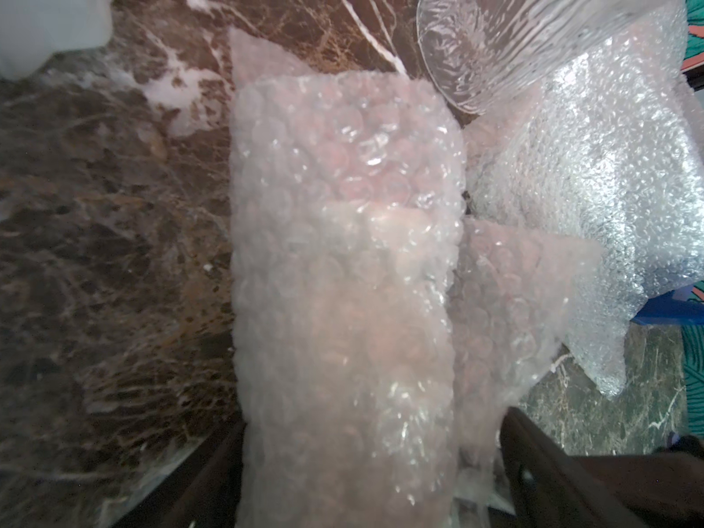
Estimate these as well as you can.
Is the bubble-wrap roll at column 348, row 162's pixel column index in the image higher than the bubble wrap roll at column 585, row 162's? no
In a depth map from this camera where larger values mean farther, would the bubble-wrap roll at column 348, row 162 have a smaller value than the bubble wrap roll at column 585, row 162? yes
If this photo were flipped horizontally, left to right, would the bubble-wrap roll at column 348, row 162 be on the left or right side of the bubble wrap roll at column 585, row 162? right
